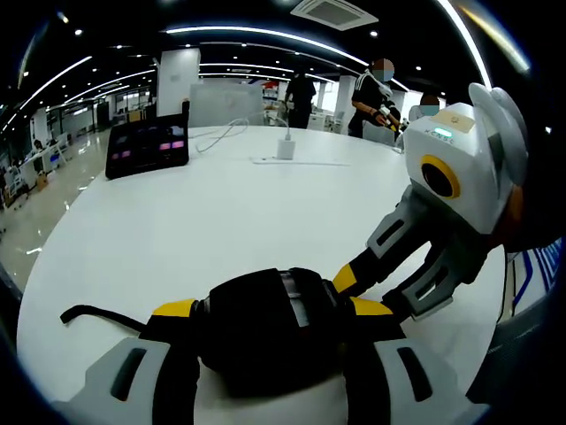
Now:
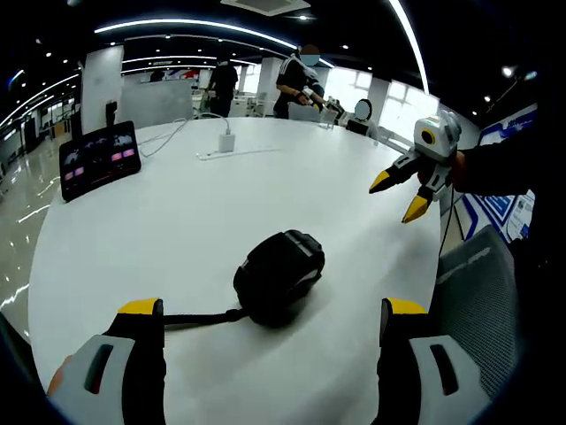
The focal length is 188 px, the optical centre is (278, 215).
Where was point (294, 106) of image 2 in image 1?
[369, 126]
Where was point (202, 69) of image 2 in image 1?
[281, 81]
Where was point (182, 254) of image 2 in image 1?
[185, 258]
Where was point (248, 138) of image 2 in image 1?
[310, 149]
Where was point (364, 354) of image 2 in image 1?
out of view
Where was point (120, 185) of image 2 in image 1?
[162, 174]
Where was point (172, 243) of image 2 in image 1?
[182, 243]
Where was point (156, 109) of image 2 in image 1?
[225, 110]
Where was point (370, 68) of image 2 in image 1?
[443, 93]
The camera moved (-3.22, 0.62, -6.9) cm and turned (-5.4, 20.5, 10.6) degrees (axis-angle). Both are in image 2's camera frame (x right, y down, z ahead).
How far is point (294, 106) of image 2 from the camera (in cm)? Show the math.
In image 1: (369, 126)
Lens distortion: too large to triangulate
Estimated depth ≈ 136.0 cm
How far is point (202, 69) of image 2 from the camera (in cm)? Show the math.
In image 1: (281, 81)
Lens distortion: too large to triangulate
Estimated depth ≈ 432.3 cm
